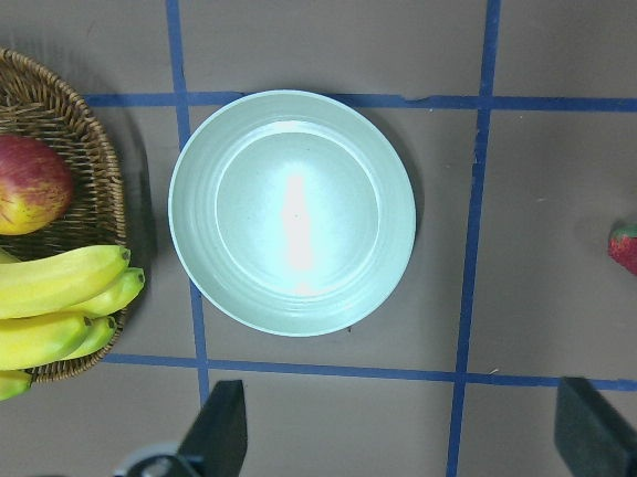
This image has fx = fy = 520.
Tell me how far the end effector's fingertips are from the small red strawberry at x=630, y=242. 12.1 in.
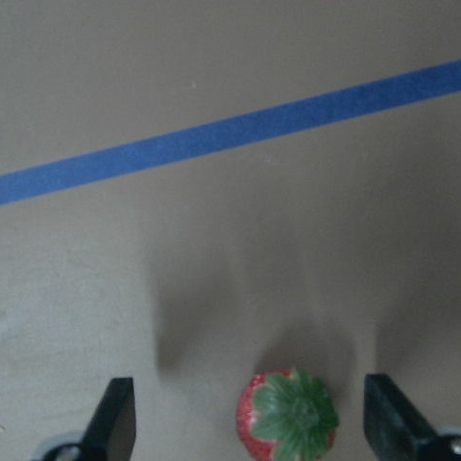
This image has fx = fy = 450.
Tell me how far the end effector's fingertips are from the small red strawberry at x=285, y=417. 1.0 in.
